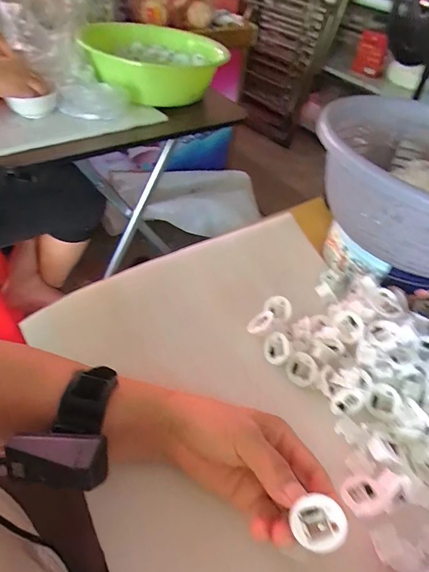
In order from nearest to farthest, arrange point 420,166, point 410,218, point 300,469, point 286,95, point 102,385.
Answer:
point 300,469 → point 102,385 → point 410,218 → point 420,166 → point 286,95

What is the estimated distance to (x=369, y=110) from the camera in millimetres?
472

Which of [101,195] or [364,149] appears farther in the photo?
[101,195]

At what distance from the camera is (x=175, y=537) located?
27.1 centimetres

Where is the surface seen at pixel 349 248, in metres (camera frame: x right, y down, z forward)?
(0.171, -0.048, 0.464)

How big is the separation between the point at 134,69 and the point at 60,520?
819mm

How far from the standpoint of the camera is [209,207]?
4.906 ft

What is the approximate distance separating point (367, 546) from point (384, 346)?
172 millimetres

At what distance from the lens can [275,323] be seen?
0.412 metres

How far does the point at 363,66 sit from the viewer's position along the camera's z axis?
81.24 inches

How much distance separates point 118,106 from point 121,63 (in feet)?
0.419

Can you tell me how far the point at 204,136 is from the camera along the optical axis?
59.49 inches

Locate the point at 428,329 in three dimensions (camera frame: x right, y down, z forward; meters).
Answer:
(0.237, 0.048, 0.407)

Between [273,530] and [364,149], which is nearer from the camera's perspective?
[273,530]

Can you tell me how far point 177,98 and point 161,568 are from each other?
2.989 ft

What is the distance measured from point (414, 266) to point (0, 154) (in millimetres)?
690

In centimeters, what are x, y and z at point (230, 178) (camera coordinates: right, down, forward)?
(7.4, -50.4, 171.2)

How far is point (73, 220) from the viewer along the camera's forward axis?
0.935 meters

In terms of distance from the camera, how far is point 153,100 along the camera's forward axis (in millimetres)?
865

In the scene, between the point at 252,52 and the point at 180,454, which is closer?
the point at 180,454

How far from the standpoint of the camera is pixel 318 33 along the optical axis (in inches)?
75.56

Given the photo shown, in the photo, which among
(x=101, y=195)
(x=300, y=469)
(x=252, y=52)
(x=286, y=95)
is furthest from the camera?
(x=286, y=95)
